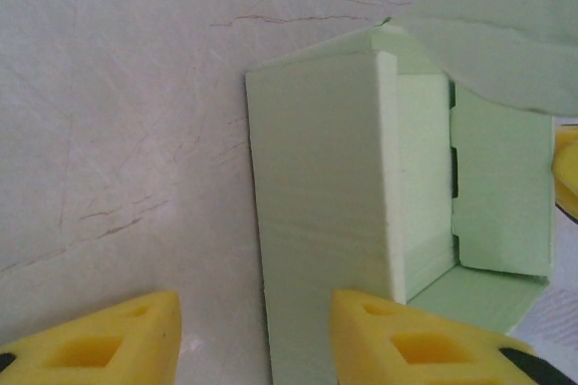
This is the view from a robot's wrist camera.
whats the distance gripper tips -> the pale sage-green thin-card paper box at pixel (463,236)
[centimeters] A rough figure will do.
15 cm
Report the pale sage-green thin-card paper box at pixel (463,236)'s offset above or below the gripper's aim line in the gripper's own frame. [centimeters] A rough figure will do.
5 cm down
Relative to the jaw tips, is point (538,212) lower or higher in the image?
higher
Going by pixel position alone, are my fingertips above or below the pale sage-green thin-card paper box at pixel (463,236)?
below
